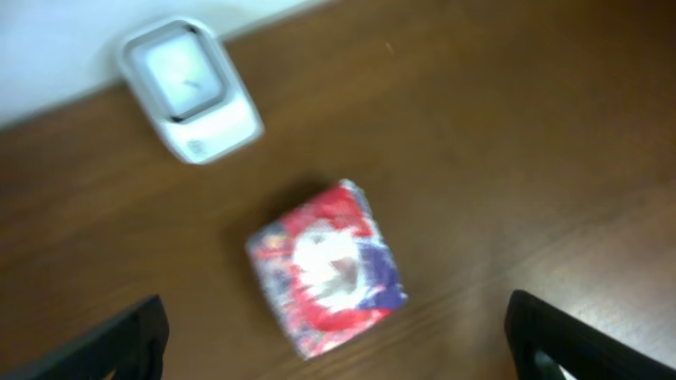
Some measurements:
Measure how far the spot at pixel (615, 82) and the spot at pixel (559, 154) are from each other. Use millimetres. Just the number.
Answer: 139
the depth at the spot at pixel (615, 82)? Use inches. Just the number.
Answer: 17.9
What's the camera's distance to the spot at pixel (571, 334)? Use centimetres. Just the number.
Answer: 6.9
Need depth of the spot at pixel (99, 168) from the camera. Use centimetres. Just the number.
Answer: 38.8
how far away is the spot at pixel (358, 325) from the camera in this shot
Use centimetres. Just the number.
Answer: 32.4
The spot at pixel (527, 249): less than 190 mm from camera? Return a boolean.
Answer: False
